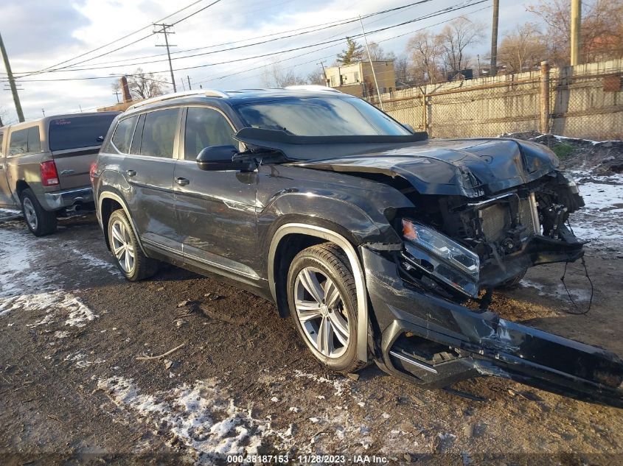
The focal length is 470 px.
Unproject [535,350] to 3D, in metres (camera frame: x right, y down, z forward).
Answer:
(1.12, 0.59, 2.36)

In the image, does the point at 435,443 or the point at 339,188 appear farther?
the point at 339,188

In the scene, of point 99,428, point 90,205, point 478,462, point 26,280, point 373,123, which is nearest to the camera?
point 478,462

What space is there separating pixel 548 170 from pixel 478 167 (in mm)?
924

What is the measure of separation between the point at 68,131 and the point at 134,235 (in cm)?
432

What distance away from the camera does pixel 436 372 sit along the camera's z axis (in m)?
2.52

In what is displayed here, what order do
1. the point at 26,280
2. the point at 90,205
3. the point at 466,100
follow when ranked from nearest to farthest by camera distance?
the point at 26,280, the point at 90,205, the point at 466,100

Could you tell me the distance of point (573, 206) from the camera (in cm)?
374

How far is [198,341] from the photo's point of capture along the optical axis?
386 cm

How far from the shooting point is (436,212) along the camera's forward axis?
2.92 m

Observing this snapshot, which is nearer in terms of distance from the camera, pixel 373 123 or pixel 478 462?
pixel 478 462

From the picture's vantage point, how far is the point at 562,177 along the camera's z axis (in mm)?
3701

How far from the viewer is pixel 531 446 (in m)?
2.40

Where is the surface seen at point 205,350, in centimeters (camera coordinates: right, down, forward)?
(-83, 92, 370)

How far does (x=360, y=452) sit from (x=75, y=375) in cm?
226

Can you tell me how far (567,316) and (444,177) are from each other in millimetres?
1880

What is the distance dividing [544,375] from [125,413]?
2.44 meters

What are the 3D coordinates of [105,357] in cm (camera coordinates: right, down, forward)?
(-163, 99, 375)

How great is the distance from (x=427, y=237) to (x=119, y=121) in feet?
14.3

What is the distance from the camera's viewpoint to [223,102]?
4.01 metres

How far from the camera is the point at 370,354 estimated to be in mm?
2807

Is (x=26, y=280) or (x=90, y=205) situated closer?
(x=26, y=280)

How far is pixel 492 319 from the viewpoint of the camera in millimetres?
2443
